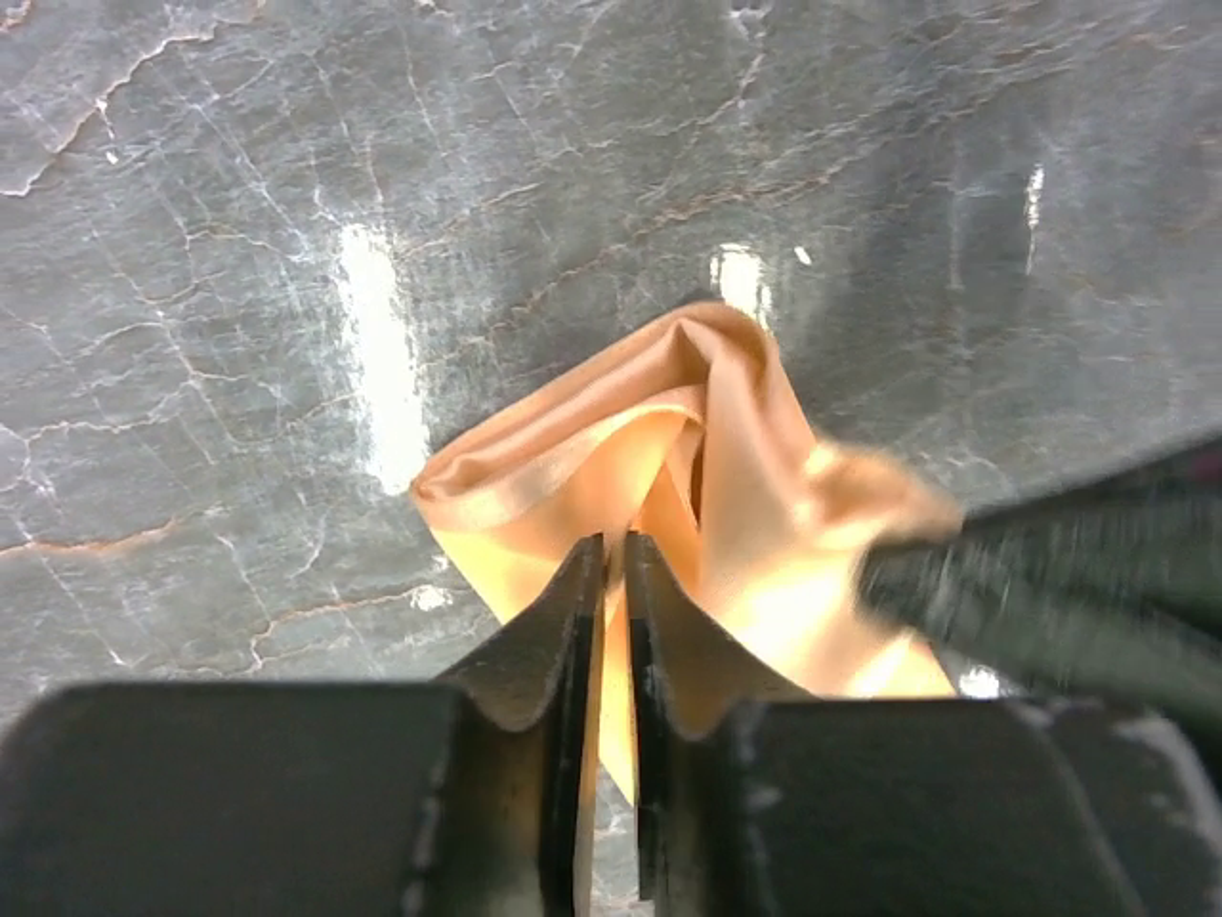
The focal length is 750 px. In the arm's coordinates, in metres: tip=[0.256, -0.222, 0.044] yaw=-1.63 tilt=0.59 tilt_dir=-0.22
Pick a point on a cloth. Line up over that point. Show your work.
Cloth: pixel (676, 438)
Where the gripper would land: (608, 533)
Offset right in the picture ≈ 0.015 m
Offset up in the picture ≈ 0.019 m
Picture right, in the arm's axes = (cos(yaw), sin(yaw)) = (cos(-1.63), sin(-1.63)) = (-0.059, -0.998)
Picture up, in the arm's axes = (-sin(yaw), cos(yaw)) = (0.998, -0.059)
Move = offset right * picture right + offset up * picture up = 0.015 * (-0.059, -0.998) + 0.019 * (0.998, -0.059) = (0.018, -0.016) m
Target = tip + move = (0.256, -0.222) + (0.018, -0.016) = (0.274, -0.238) m
Length of the move = sqrt(0.018^2 + (-0.016)^2) = 0.024 m
Lined up to begin with (within 0.02 m)? 0.024 >= 0.02, so no
